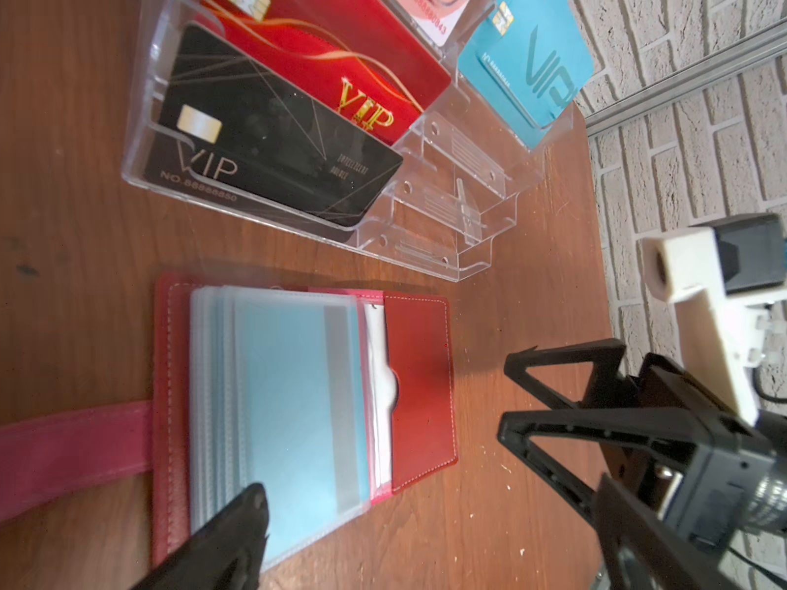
Relative to the gripper's current aim, how far over and up or down is the black VIP card at (275, 146)? Use millimetres. Answer in a sentence.
Aligning the claw with the black VIP card at (275, 146) in the tool frame takes 58 mm to the left and 83 mm up.
Report the horizontal and vertical correction that brings the gripper in line with the teal credit card at (525, 60). Use millimetres. Answer in a sentence.
Pointing the fingers straight at the teal credit card at (525, 60) calls for a shift of 53 mm to the right and 120 mm up.
How far to go forward till I'm level with the red card holder at (416, 314)? Use millimetres. Answer in a sentence.
The fingertips would come level with the red card holder at (416, 314) after a forward move of 121 mm.
Give me the depth of the black VIP card at (275, 146). Use millimetres. Answer in a sentence.
Measured from the camera, the black VIP card at (275, 146) is 127 mm away.
Operator question: is the red VIP card at (338, 45) to the gripper's left in this view? Yes or no?
yes
how far away is the teal credit card at (525, 60) from the camera in this shot
Use millimetres. Answer in a sentence.
The teal credit card at (525, 60) appears at a camera distance of 180 mm.
